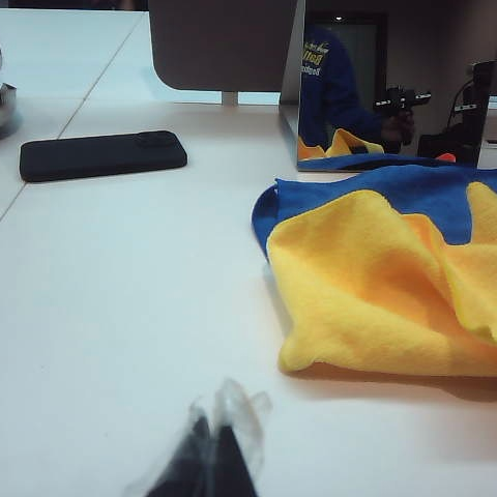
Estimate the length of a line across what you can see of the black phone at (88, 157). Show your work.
Real size ≈ 16.0 cm
Edges: (19, 163), (183, 149)
Size in pixels = √((183 − 19)² + (163 − 149)²) = 165 px
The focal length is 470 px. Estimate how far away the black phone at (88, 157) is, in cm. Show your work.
Distance = focal length × real size ÷ size in pixels = 470 × 16.0 ÷ 165 = 45.6 cm
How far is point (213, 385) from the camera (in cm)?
26.4
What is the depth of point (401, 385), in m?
0.269
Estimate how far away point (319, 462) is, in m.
0.229
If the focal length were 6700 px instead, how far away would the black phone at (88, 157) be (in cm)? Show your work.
Distance = focal length × real size ÷ size in pixels = 6700 × 16.0 ÷ 165 = 649.7 cm
